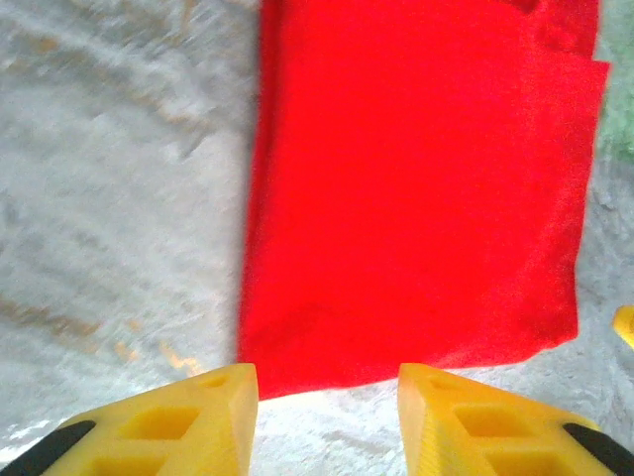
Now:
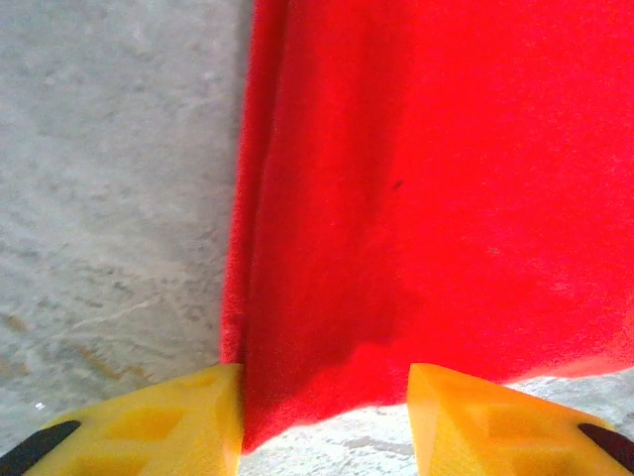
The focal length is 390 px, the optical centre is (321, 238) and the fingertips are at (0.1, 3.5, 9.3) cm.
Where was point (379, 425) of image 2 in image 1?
[345, 421]
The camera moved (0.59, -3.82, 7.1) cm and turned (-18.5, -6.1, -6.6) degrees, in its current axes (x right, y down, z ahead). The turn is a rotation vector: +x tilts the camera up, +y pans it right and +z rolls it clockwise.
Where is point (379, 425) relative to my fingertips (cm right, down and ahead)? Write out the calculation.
Match in image 1: (345, 421)
Lens distortion: small
Without the rotation = (345, 421) rotated by (18.5, 6.1, 6.6) degrees = (371, 288)
Parallax in y = 288 − 425 = -137 px
Pixels from centre = 288 − 238 = 50 px
Depth = (focal length × move down − pixels from centre × move ahead) / parallax = (390 × (-3.82) − 50 × 7.1) / (-137) = (-1489.8 − 355) / (-137) = -1844.8 / (-137) = 13.5 cm
Right of the camera = (x − centre x) × depth / focal length = (379 − 321) × 13.5 / 390 = 2.0 cm
Down from the camera = (y − centre y) × depth / focal length = (425 − 238) × 13.5 / 390 = 6.5 cm
Offset = (right, down, depth) − fingertips = (2.0, 6.5, 13.5) − (0.1, 3.5, 9.3) = (1.9, 3.0, 4.2) cm
Would closing now pinch that exact spot? no
